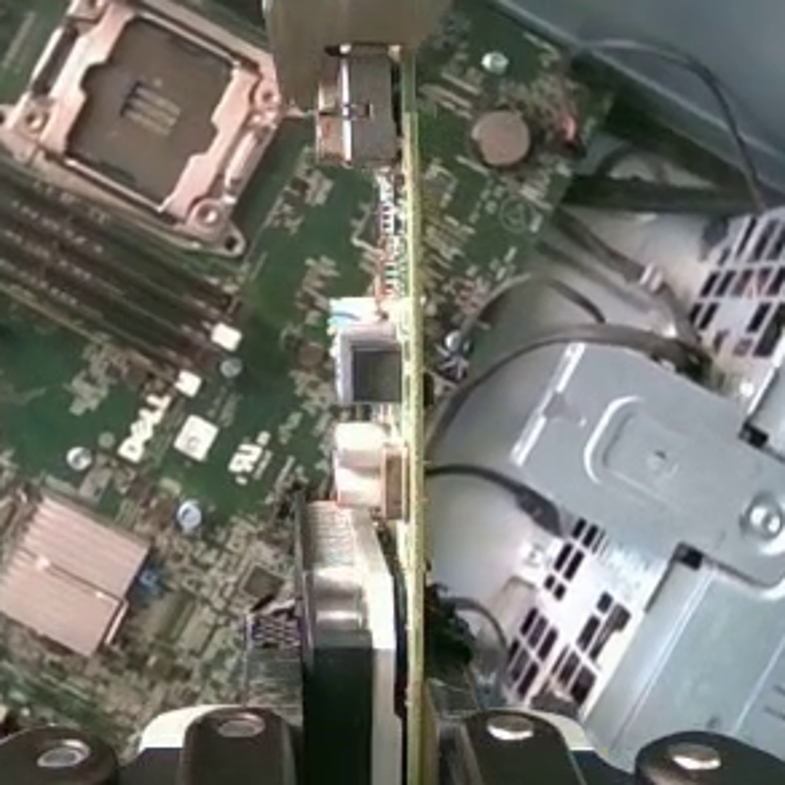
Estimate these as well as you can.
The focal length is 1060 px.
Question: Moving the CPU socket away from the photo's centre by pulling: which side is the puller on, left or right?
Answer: left

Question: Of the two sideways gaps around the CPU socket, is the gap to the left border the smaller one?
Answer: yes

